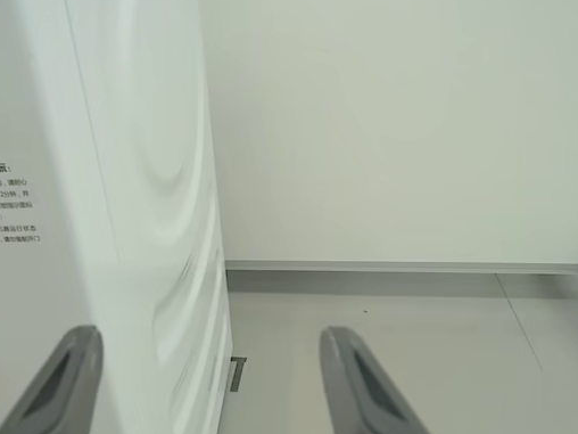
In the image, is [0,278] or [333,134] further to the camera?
[333,134]

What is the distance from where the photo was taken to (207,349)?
2.157 ft

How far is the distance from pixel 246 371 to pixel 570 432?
43.3 cm

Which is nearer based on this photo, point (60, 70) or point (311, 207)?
point (60, 70)

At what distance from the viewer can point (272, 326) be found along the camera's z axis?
3.114 feet

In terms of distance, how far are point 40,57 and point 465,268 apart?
837 mm

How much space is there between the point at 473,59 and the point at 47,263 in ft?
2.367

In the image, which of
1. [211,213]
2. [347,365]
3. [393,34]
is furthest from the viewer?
[393,34]

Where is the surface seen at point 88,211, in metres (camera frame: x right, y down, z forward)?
(-0.114, -0.005, 0.308)

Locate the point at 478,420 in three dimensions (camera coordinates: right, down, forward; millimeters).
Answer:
(246, 266, 748)

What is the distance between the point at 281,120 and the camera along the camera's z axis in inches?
35.66

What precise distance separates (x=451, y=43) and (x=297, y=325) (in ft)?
1.512

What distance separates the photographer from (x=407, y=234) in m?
0.964

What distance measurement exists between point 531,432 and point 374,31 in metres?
0.569

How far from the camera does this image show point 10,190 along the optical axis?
0.280 meters

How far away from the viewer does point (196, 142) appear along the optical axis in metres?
0.647

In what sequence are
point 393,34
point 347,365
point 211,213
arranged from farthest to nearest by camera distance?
point 393,34
point 211,213
point 347,365

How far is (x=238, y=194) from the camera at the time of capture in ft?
3.121

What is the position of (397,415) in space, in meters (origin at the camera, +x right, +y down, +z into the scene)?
(0.017, 0.031, 0.089)

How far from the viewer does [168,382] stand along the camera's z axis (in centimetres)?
46.6

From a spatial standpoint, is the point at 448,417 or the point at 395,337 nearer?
the point at 448,417

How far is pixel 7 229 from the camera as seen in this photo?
0.287 m

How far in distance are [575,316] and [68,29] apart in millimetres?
913
